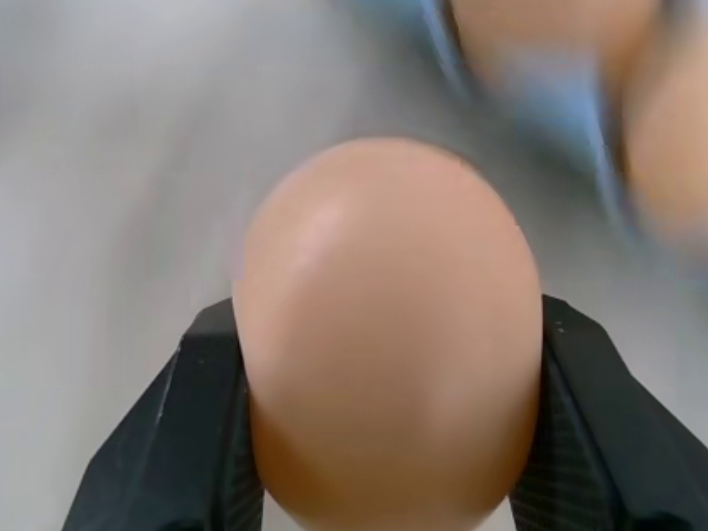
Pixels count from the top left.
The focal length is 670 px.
[INFO] distance from camera to pixel x=203, y=317: 8 cm.
[INFO] lens-to-pixel x=115, y=445 distance: 6 cm.
[INFO] spatial distance pixel x=304, y=476 to pixel x=366, y=179: 3 cm.
[INFO] estimated depth of pixel x=294, y=402: 7 cm.
[INFO] pixel x=304, y=476 range from camera: 7 cm.
[INFO] pixel x=115, y=445 to pixel x=572, y=405 straight line: 4 cm.
[INFO] estimated depth of pixel x=572, y=405: 7 cm.
